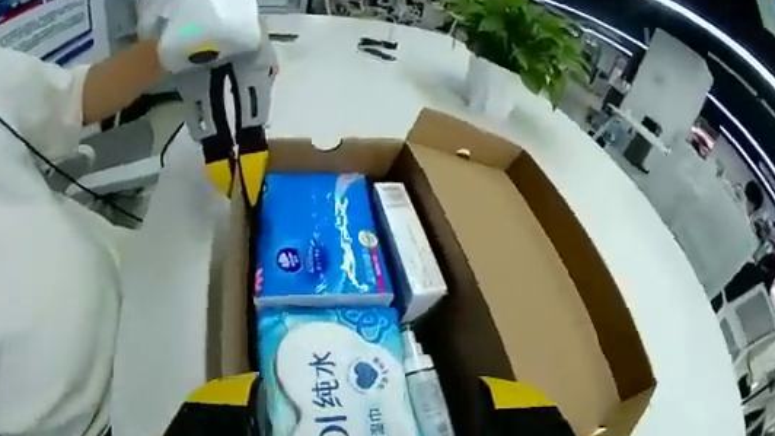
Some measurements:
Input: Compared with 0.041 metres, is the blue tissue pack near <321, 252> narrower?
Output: No.
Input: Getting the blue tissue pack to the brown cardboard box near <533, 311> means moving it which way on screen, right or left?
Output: Right.
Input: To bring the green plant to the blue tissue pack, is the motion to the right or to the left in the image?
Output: Left.
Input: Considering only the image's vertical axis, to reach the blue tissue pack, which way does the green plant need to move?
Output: Down.
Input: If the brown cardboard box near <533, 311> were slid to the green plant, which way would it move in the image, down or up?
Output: Up.
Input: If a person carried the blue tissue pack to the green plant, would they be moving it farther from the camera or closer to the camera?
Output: Farther.
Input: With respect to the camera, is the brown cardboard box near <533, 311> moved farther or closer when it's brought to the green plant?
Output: Farther.
